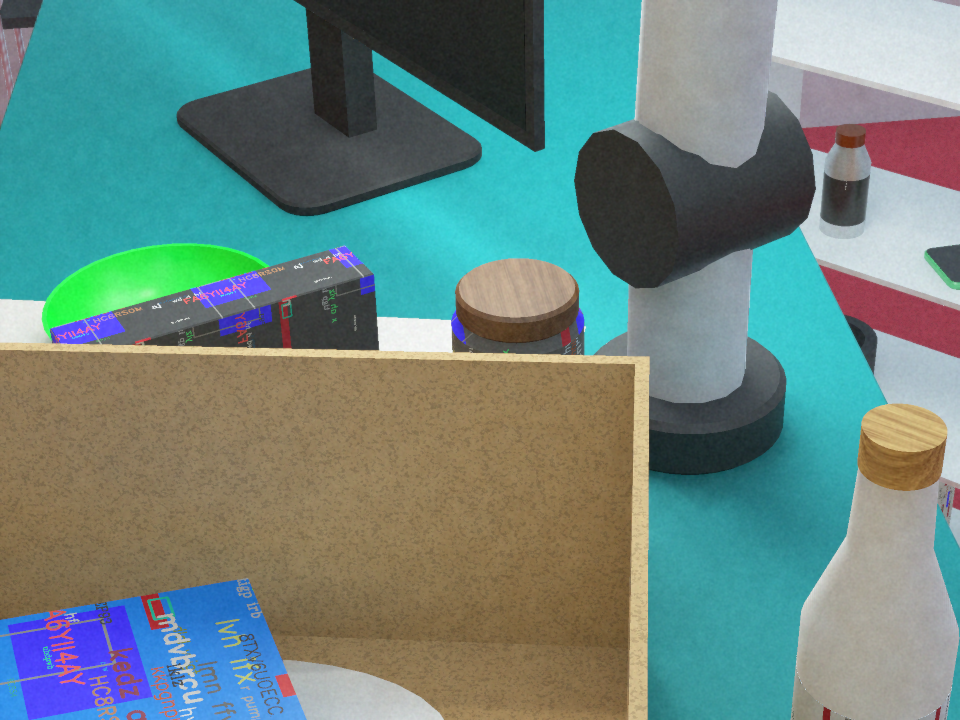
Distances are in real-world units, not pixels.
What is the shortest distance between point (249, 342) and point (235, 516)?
17.0cm

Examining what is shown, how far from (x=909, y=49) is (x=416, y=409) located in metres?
1.072

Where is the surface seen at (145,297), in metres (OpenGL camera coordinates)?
(-0.219, 0.041, -1.152)

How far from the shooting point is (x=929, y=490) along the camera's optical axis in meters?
0.626

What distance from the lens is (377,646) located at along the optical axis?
0.872m

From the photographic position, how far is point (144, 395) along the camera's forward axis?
80.7 centimetres

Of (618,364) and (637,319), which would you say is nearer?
(618,364)

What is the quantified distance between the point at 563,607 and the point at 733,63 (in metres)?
0.282

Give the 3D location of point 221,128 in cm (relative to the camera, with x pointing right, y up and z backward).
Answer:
(-20.1, 18.0, -136.6)

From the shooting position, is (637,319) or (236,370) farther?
(637,319)

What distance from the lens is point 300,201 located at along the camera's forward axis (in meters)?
1.260

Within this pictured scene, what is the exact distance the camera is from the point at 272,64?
1493 millimetres

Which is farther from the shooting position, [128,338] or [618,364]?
[128,338]

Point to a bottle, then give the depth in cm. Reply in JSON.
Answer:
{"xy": [883, 587], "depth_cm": 64.3}

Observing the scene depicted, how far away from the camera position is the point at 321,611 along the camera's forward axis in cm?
86.9

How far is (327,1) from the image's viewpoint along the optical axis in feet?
4.195

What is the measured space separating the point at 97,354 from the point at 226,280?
0.705 ft

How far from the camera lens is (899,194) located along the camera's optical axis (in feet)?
6.231
